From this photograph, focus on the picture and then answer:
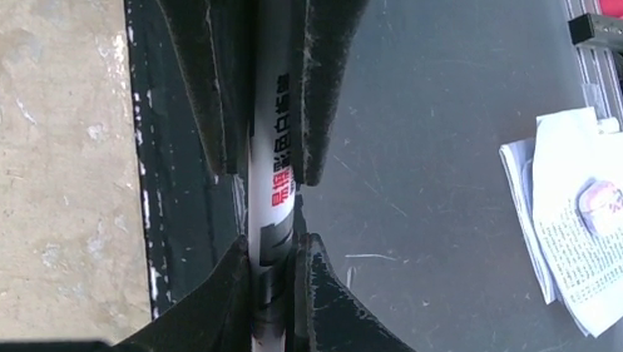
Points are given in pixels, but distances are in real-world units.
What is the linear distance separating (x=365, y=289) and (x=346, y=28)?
1.124 ft

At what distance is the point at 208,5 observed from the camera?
0.074 metres

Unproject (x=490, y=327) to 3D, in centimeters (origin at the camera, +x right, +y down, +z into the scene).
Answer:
(15.2, 12.8, 46.1)

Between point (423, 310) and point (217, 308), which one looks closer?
point (217, 308)

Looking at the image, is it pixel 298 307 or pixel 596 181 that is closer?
pixel 298 307

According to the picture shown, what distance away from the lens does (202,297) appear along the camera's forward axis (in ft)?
0.319

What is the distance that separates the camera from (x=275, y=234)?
11.9 cm

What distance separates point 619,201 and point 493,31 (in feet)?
0.728

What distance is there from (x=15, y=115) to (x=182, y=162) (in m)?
0.099

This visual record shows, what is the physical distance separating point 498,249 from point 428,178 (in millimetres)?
98

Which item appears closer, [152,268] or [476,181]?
[152,268]

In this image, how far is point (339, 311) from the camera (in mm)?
92

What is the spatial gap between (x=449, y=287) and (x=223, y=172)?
0.376 meters

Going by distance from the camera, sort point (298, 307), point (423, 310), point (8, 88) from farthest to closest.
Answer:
1. point (423, 310)
2. point (8, 88)
3. point (298, 307)

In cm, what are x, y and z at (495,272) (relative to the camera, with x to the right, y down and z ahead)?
(16.2, 8.5, 47.7)

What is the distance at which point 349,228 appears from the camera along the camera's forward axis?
403 mm

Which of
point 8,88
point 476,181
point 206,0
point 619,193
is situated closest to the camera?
point 206,0

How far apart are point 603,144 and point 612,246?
111 millimetres

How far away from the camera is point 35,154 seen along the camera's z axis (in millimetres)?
303

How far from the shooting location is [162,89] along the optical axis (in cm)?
34.8

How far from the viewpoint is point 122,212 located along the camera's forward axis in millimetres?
323

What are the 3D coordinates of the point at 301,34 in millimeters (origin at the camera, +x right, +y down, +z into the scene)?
(-2, -21, 78)

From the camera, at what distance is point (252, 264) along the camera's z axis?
11.9 centimetres
